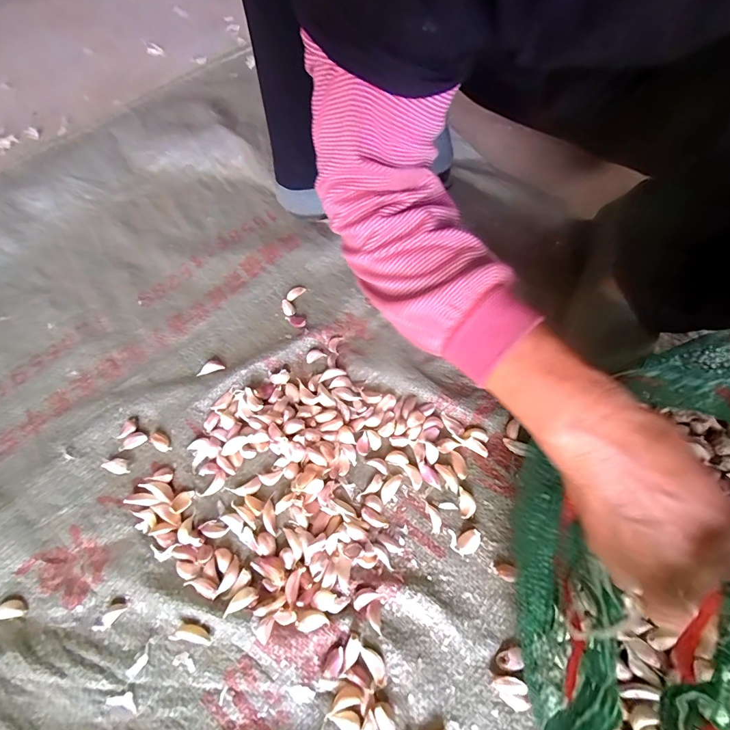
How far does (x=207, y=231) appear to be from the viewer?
48.5cm

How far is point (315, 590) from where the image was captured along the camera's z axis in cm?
30.7

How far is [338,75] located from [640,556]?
1.037ft

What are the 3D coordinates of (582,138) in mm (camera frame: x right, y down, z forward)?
(238, -249, 423)

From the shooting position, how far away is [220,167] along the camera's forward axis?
1.756ft

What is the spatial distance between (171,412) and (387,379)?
219mm

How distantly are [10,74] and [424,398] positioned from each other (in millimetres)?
961

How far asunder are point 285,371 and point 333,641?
0.235 m

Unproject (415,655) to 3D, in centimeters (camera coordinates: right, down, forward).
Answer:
(3.9, 22.2, 29.5)

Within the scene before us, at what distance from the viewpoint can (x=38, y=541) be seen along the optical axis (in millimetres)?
329

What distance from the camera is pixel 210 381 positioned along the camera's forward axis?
1.279ft

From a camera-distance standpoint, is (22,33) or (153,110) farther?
(22,33)

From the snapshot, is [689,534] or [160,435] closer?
[689,534]

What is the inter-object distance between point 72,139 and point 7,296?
29.9cm

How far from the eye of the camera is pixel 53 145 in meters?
0.576

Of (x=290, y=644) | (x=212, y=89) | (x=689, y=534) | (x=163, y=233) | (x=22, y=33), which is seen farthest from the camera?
(x=22, y=33)

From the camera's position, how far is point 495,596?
0.314 metres

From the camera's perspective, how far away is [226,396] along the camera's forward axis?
1.262 feet

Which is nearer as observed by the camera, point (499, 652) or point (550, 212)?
point (499, 652)

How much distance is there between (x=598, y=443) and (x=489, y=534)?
157 millimetres

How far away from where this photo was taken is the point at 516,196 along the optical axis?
1.720 feet

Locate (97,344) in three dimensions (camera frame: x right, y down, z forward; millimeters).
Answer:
(-293, -22, 418)

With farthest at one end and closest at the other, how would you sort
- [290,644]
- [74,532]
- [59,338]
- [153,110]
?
1. [153,110]
2. [59,338]
3. [74,532]
4. [290,644]
